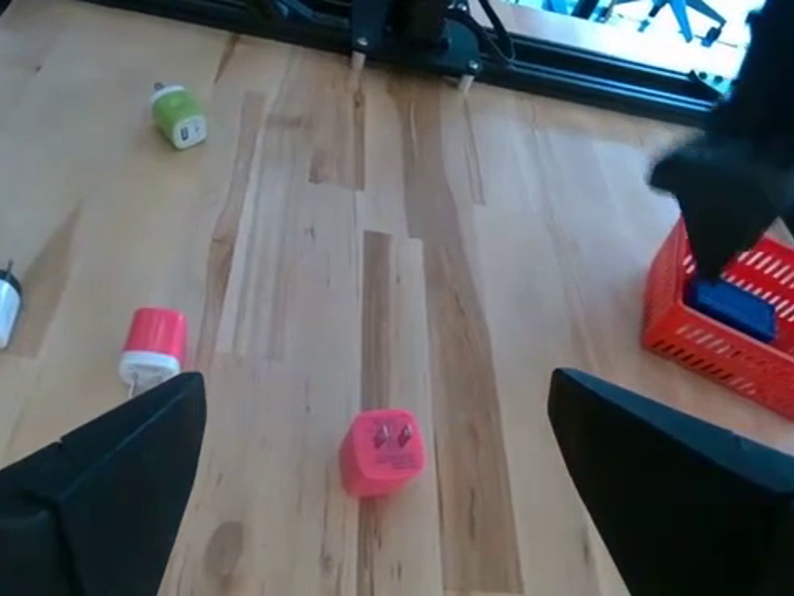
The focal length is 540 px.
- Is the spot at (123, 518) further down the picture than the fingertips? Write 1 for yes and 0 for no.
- 1
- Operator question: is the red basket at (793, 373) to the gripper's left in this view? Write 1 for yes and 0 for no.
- 0
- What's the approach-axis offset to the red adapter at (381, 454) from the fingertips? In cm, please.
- approx. 12.1cm
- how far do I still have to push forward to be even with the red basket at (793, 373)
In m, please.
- approx. 0.200m
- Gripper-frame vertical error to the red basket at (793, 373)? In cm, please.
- 10.5cm down
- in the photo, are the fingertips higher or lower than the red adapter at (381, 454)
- higher
